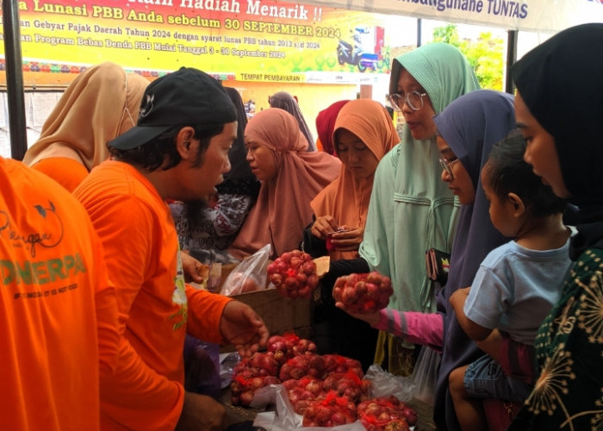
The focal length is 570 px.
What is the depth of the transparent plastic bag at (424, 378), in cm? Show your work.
Edge pixels: (429, 347), (421, 401)
True size ≈ 24.0 cm
Size in the image = √((429 − 421)² + (401 − 347)²) = 55 px
Distance from the camera = focal length × true size ÷ size in the image = 570 × 24.0 ÷ 55 = 248.7 cm
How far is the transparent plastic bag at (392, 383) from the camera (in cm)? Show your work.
Edge pixels: (364, 377), (413, 396)
True size ≈ 22.7 cm
Size in the image = √((413 − 364)² + (396 − 377)²) = 53 px
Distance from the camera = focal length × true size ÷ size in the image = 570 × 22.7 ÷ 53 = 244.1 cm
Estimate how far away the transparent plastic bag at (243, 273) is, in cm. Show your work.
Edge pixels: (220, 292), (270, 260)
True size ≈ 32.4 cm
Size in the image = √((270 − 220)² + (292 − 260)²) = 59 px
Distance from the camera = focal length × true size ÷ size in the image = 570 × 32.4 ÷ 59 = 313.0 cm
